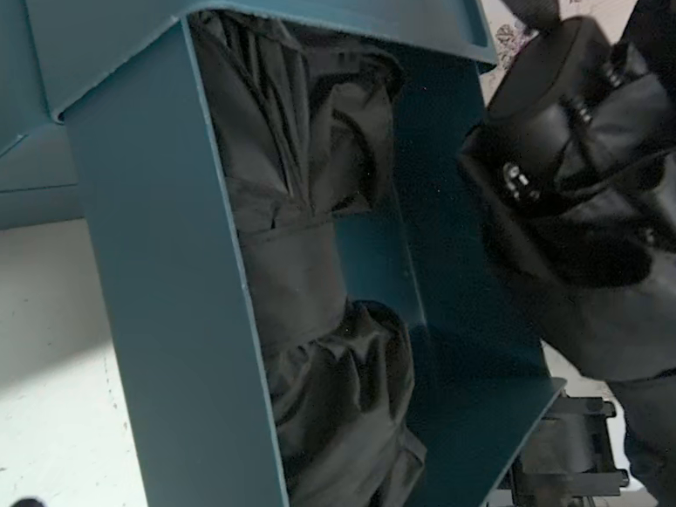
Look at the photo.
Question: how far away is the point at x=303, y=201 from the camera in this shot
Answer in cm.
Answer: Depth: 16 cm.

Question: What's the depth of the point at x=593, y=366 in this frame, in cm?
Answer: Maybe 18 cm.

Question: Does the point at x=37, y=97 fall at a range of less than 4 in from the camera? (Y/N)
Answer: N

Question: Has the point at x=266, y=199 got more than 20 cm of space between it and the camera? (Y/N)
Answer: N

